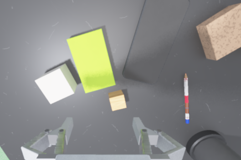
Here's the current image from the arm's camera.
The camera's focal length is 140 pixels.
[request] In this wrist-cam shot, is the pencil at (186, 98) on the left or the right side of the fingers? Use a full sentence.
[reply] Horizontally, the pencil at (186, 98) is offset from the gripper to the right.
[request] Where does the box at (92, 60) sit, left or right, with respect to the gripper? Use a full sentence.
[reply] From the hand's current position, the box at (92, 60) is to the left.
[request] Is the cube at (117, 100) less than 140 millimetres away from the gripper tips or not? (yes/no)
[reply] Yes.
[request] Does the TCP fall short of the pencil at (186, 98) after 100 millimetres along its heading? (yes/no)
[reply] Yes.
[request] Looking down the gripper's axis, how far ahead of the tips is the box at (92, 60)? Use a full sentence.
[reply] The axial distance from the jaws to the box at (92, 60) is 11 centimetres.
